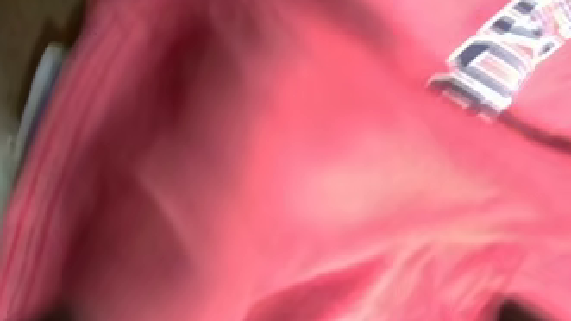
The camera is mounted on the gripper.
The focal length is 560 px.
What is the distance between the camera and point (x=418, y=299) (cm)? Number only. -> 23.3
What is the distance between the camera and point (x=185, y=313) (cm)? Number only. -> 17.3
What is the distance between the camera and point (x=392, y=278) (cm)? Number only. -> 22.3
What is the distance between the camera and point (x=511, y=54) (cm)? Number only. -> 23.1
